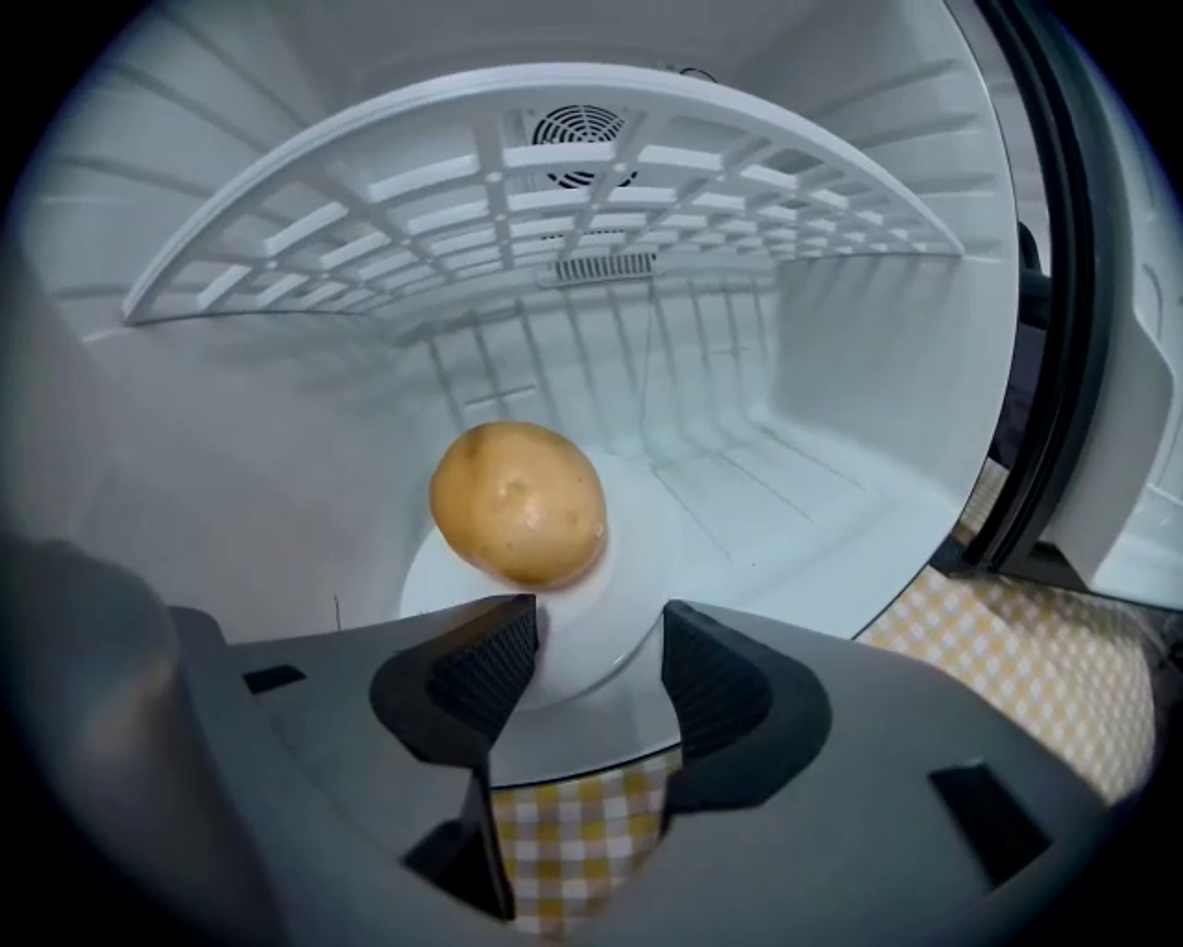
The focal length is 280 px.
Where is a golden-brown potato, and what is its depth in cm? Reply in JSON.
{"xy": [520, 502], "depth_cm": 11.0}
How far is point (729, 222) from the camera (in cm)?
11.0
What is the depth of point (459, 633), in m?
0.06
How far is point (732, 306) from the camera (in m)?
0.22
